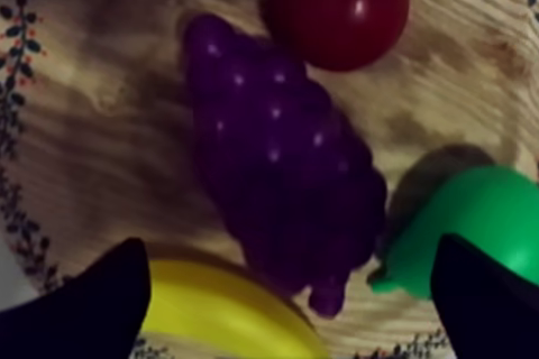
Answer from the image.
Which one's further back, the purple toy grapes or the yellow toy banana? Comparing the yellow toy banana and the purple toy grapes, the more distant object is the yellow toy banana.
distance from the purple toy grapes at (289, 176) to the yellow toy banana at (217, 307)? The distance from the purple toy grapes at (289, 176) to the yellow toy banana at (217, 307) is 7.7 cm.
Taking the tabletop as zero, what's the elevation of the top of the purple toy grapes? The top of the purple toy grapes is 5.6 cm above the tabletop.
